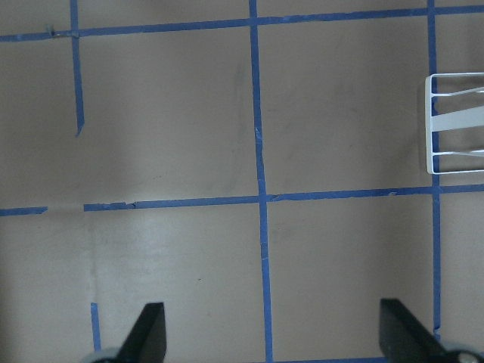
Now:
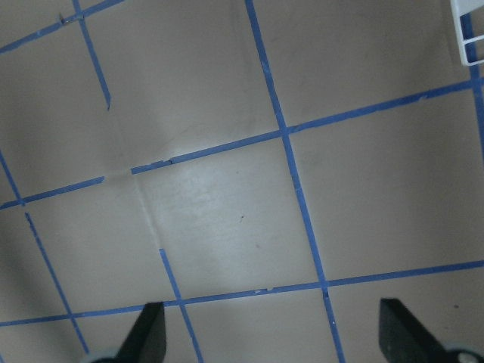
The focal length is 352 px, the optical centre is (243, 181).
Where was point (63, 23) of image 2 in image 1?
[53, 36]
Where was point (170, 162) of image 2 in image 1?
[133, 206]
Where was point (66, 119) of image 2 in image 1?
[21, 134]
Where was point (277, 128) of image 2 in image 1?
[256, 193]
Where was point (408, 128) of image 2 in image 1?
[377, 218]
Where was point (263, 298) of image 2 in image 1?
out of view
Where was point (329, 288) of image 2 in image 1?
out of view
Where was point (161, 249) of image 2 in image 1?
[93, 304]
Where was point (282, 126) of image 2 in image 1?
[262, 193]
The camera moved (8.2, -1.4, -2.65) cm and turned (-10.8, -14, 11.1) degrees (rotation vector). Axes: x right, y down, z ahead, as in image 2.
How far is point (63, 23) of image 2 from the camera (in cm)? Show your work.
Match in image 1: (53, 36)
Lens distortion: small
With the camera's turn undone = (53, 36) rotated by (10.8, 14, -11.1) degrees = (112, 4)
Shift in x = 112 - 63 = 49 px
Pixels from centre = 112 - 243 = -131 px
Depth = (focal length * move right - pixels from centre * move ahead) / shift = (352 * 8.2 - (-131) * (-2.65)) / 49 = (2886.4 - 347.15) / 49 = 2539.25 / 49 = 51.8 cm
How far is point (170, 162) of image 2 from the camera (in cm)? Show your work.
Match in image 1: (133, 206)
Lens distortion: small
With the camera's turn undone = (133, 206) rotated by (10.8, 14, -11.1) degrees = (222, 152)
Shift in x = 222 - 170 = 52 px
Pixels from centre = 222 - 243 = -21 px
Depth = (focal length * move right - pixels from centre * move ahead) / shift = (352 * 8.2 - (-21) * (-2.65)) / 52 = (2886.4 - 55.65) / 52 = 2830.75 / 52 = 54.4 cm
